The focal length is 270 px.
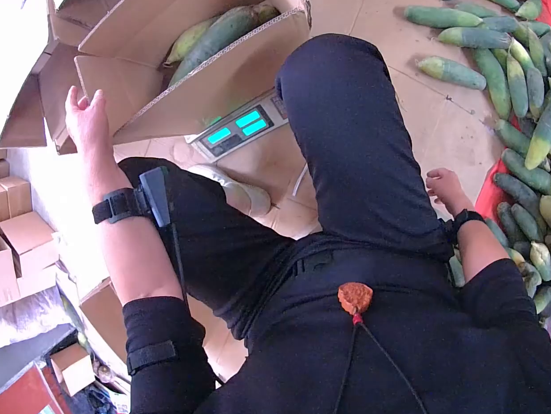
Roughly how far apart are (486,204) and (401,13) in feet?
1.92

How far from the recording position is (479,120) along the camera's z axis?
0.57m

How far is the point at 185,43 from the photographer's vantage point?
45.8 centimetres

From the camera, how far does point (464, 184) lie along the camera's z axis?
24.48 inches

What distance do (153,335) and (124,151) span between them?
662 mm

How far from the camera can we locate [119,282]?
276 millimetres

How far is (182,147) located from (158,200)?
505 millimetres

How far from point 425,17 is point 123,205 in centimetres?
76.3

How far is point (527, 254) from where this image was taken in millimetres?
523

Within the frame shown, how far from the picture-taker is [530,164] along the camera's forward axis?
46.3 centimetres

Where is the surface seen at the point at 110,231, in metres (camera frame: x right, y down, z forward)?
(-0.190, 0.029, 0.274)

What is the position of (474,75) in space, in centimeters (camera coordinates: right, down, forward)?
(50.9, -33.1, 50.0)

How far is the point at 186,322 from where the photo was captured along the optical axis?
0.28m

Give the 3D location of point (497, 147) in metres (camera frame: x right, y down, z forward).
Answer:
(0.636, -0.165, 0.581)

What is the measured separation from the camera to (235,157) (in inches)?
28.42

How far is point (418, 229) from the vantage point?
0.32 meters
